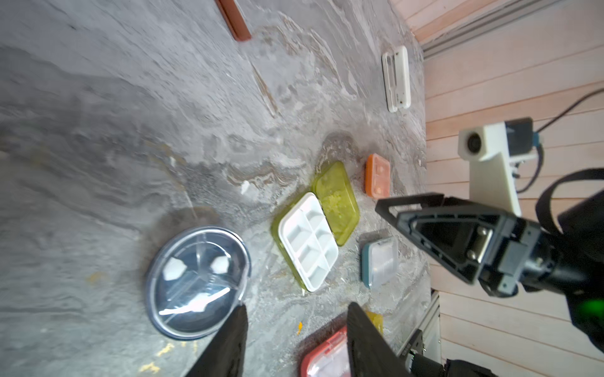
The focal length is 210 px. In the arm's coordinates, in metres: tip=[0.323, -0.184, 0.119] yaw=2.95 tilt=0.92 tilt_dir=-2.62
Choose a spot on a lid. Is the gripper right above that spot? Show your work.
Lid: pixel (198, 274)
Spot straight below the gripper: (210, 271)
Gap right in the image ≈ -0.008 m
Gap up in the image ≈ -0.001 m
Image right, in the arm's axes = (cos(yaw), sin(yaw)) = (cos(2.95), sin(2.95)) = (-0.982, 0.190)
Image up, in the arm's axes = (-sin(yaw), cos(yaw)) = (-0.190, -0.982)
Move = gap right × image right + gap up × image up = -0.008 × (-0.982, 0.190) + (-0.001) × (-0.190, -0.982) = (0.008, -0.001) m
New position = tip + move = (0.323, -0.184) + (0.008, -0.001) = (0.331, -0.185) m
Length of the move = √(0.008² + (-0.001)²) = 0.008 m
Lined up (within 0.02 m)? 0.008 < 0.02, so yes
